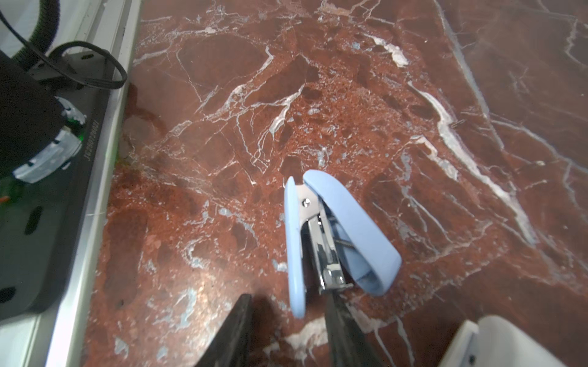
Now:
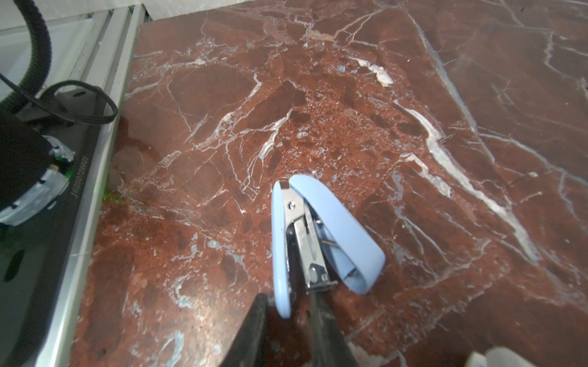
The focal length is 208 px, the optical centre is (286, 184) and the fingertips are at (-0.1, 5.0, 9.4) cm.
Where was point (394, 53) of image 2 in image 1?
[411, 33]
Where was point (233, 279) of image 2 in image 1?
[243, 245]
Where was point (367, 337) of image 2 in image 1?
[368, 303]
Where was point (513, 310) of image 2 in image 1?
[507, 286]
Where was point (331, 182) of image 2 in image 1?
[340, 159]
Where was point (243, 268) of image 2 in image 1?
[253, 235]
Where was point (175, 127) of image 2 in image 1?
[186, 96]
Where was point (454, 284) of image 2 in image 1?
[453, 260]
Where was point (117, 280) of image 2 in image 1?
[132, 240]
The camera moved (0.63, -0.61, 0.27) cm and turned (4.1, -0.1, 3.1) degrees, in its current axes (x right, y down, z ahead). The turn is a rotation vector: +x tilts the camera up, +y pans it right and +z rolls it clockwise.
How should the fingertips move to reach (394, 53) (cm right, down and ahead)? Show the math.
Match in image 1: (411, 33)
Lens distortion: small
Corrected for the turn = (411, 33) rotated by (-4.1, 0.1, -3.1) degrees = (398, 48)
Disparity in y = 48 - 53 = -5 px, too small to triangulate
Estimated depth ≈ 20.8 cm
Right of the camera ≈ 10.9 cm
Down from the camera ≈ -12.4 cm
Offset = (right, down, depth) - fingertips = (10.9, -12.4, 20.8) - (-0.1, 5.0, 9.4) = (11.0, -17.4, 11.4) cm
Between the fingers? no
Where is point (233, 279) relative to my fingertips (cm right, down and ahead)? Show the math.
Match in image 1: (243, 245)
Lens distortion: small, but non-square pixels can throw off triangulation
Estimated depth ≈ 10.8 cm
Right of the camera ≈ -2.8 cm
Down from the camera ≈ 4.6 cm
Offset = (right, down, depth) - fingertips = (-2.8, 4.6, 10.8) - (-0.1, 5.0, 9.4) = (-2.7, -0.4, 1.4) cm
Between the fingers? maybe
